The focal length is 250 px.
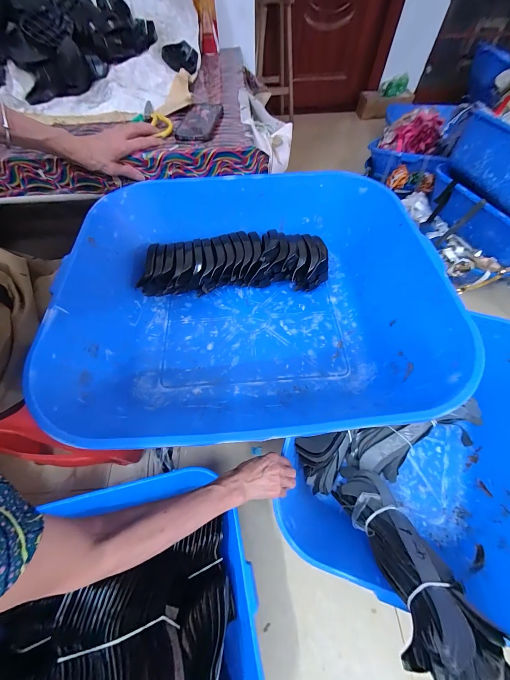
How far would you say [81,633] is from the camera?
0.487 m

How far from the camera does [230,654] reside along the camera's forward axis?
0.573m

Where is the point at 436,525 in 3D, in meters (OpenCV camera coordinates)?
(0.432, 0.438, 0.625)

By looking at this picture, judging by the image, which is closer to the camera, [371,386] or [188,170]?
[371,386]

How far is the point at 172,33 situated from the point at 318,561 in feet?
4.918

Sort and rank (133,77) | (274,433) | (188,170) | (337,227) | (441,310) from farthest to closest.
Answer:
1. (133,77)
2. (337,227)
3. (188,170)
4. (441,310)
5. (274,433)

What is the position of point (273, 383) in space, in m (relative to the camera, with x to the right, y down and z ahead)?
(0.034, 0.078, 0.479)

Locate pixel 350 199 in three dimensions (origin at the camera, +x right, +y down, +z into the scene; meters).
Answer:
(0.210, -0.315, 0.546)

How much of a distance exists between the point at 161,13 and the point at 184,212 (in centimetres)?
83.9

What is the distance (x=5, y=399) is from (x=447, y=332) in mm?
669

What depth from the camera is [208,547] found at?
24.05 inches

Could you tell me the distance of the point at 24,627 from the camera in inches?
21.46

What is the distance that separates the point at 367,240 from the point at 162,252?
0.459 metres

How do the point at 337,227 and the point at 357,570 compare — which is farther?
the point at 337,227

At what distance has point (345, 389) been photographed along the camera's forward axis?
0.468 m

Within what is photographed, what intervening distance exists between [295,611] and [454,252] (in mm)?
1391

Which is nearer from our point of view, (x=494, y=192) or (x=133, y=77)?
(x=133, y=77)

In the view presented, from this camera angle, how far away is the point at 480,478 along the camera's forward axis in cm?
61.3

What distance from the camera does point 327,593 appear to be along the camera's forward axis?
69.0 centimetres

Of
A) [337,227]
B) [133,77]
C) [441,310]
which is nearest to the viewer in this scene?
[441,310]

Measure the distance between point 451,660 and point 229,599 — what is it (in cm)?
42.6

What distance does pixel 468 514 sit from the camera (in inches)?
23.70

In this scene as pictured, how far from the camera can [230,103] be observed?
2.032ft
